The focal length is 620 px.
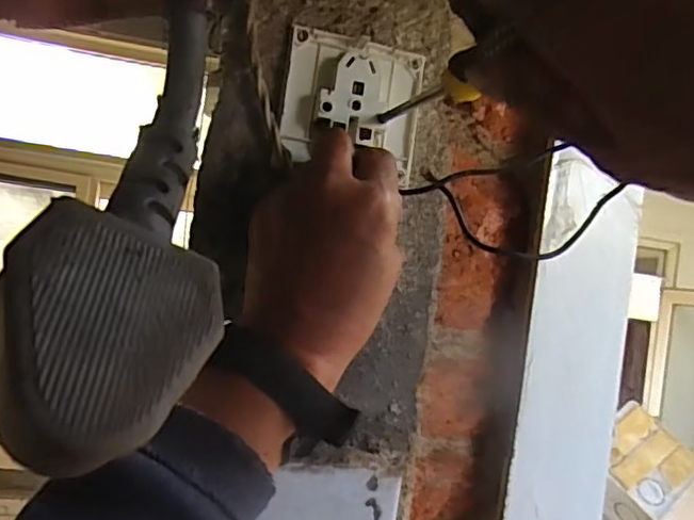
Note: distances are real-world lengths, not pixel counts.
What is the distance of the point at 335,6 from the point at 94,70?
2345mm

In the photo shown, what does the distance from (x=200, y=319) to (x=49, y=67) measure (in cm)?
262.2

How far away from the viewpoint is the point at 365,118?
1.223ft

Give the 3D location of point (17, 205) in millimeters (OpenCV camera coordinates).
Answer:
(-1167, -195, 2194)

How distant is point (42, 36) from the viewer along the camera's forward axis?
233.3cm

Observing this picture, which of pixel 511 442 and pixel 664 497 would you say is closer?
pixel 511 442

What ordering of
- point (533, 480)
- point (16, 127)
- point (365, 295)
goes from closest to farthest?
point (365, 295)
point (533, 480)
point (16, 127)

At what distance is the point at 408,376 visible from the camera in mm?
395

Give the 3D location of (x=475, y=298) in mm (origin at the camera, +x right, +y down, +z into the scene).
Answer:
(88, 27, 425)

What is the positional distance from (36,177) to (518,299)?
2246 mm

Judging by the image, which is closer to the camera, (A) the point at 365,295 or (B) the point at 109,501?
(B) the point at 109,501

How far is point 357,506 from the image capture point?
37.8cm

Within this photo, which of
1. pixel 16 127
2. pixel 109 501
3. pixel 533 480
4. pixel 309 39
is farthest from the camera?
pixel 16 127

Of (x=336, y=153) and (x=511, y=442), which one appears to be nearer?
(x=336, y=153)

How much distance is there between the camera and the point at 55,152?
2332 millimetres

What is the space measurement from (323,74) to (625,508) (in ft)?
1.265

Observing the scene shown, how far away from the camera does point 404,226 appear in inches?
15.59

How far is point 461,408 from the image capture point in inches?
16.67

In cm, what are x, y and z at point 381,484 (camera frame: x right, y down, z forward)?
(2.1, 13.9, 38.3)

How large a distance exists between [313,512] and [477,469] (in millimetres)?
125

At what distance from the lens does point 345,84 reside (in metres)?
0.370

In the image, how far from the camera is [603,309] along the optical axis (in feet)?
1.423

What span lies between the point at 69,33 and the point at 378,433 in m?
2.498
